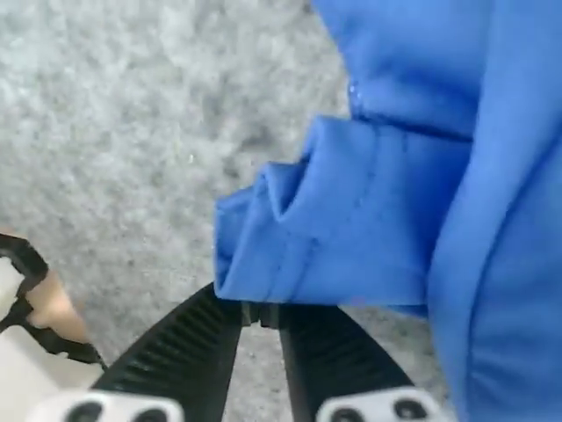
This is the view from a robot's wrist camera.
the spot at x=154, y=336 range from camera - 0.094 metres
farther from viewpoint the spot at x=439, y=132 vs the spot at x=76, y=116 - the spot at x=76, y=116
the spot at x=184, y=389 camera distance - 0.082 metres
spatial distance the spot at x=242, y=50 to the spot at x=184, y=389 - 0.077 metres
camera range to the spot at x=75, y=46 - 0.104 metres
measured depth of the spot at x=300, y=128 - 0.104 metres
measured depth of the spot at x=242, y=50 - 0.097 metres
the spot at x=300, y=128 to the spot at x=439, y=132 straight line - 0.033 metres
